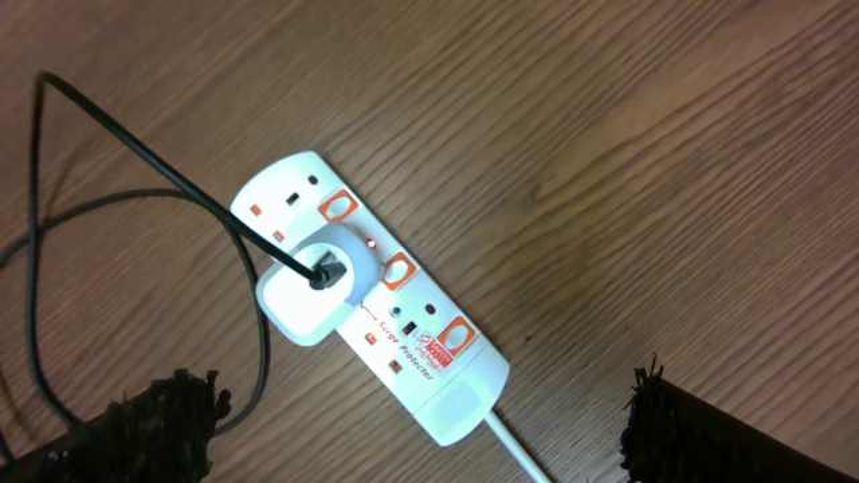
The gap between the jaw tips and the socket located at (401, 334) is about 174 millimetres.
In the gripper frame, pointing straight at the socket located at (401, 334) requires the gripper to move down.
